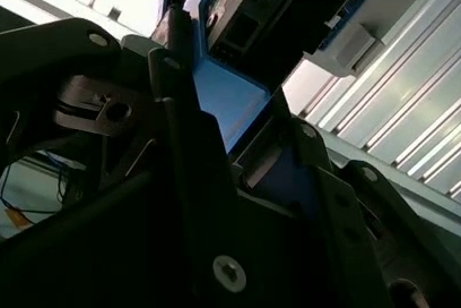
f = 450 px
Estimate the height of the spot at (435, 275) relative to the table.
0.289 meters.
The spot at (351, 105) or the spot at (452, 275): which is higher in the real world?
The spot at (452, 275).
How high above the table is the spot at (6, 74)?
0.277 meters.
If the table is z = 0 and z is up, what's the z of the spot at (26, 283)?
0.317 meters.
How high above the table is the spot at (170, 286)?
0.311 meters.
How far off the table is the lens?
0.354 meters.
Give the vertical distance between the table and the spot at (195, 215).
0.301 meters.
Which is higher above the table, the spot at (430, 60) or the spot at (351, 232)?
The spot at (351, 232).
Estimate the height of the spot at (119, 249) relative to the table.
0.307 meters.
